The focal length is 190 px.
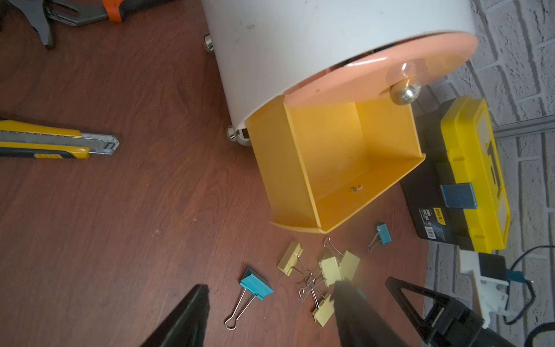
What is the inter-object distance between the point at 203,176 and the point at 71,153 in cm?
13.5

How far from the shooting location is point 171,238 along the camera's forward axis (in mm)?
255

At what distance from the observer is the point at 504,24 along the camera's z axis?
0.412m

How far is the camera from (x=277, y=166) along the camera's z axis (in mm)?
182

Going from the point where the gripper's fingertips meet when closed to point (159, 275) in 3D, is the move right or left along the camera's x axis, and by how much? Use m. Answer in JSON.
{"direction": "left", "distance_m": 0.144}

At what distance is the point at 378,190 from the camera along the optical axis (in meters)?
0.220

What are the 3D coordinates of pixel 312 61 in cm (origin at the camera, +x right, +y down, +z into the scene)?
(2.3, -6.6, 11.7)

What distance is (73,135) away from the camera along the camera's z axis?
0.199 m

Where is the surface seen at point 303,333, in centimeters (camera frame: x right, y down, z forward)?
(5.5, 26.7, 35.7)

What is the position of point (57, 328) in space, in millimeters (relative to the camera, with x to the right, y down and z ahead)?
(-218, 142, 196)

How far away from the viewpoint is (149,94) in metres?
0.251

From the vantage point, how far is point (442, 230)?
0.542 m

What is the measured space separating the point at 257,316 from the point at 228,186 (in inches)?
7.92

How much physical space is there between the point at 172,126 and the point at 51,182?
5.19 inches

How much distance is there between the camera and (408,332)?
552 mm

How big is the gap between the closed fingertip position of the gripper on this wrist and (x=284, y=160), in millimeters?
101

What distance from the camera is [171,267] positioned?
9.94 inches

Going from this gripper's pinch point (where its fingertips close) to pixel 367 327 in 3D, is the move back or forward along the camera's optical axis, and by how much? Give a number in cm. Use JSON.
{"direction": "back", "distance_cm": 2.8}

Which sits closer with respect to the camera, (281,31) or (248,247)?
(281,31)

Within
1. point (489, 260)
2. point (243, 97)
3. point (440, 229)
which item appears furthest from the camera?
point (440, 229)

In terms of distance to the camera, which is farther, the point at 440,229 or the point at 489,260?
the point at 440,229

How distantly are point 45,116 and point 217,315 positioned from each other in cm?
30.0

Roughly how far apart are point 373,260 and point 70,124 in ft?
1.955

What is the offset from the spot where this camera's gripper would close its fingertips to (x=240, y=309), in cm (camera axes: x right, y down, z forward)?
(-5.1, 13.9, 20.3)

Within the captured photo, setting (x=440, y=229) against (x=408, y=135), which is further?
(x=440, y=229)

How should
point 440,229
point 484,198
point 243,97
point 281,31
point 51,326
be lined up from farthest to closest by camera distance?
point 440,229
point 484,198
point 51,326
point 243,97
point 281,31

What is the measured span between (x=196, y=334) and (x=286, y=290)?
298 mm
